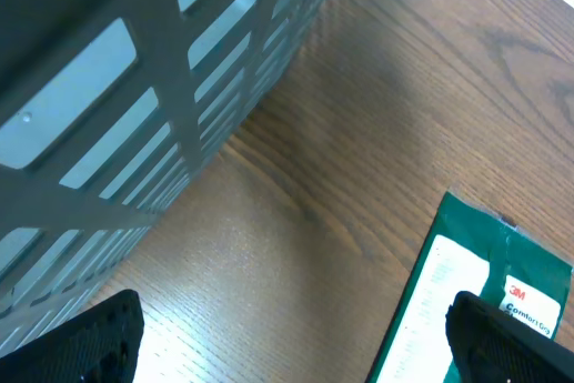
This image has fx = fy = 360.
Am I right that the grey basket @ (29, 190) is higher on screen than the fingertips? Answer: Yes.
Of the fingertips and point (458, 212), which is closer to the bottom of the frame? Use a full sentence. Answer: The fingertips are nearer the bottom of the frame than point (458, 212).
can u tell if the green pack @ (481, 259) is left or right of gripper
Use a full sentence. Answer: To reach the green pack @ (481, 259), the hand has to go right.
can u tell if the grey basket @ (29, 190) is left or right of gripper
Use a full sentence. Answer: To reach the grey basket @ (29, 190), the hand has to go left.
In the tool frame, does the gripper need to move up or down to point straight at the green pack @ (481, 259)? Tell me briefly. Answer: You'd move down.
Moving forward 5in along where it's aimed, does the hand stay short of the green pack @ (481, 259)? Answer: yes
